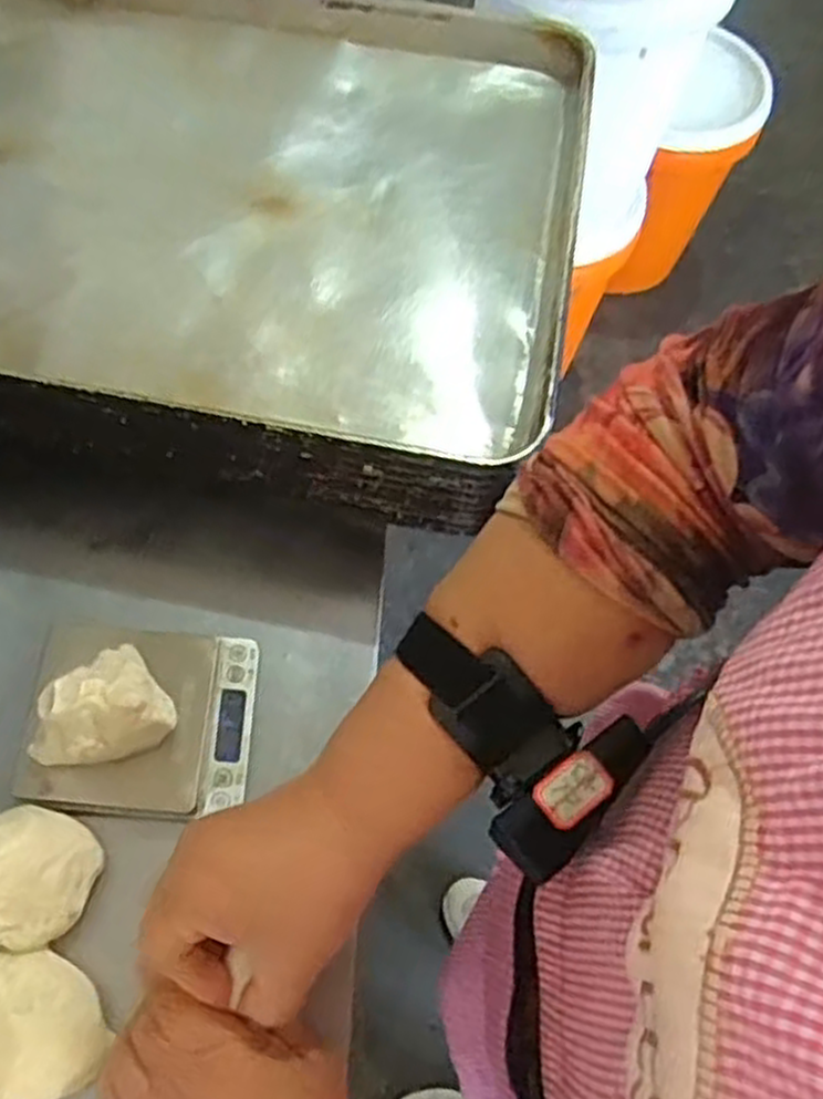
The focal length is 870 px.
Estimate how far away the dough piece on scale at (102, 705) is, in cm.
45.6
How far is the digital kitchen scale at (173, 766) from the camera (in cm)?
48.6
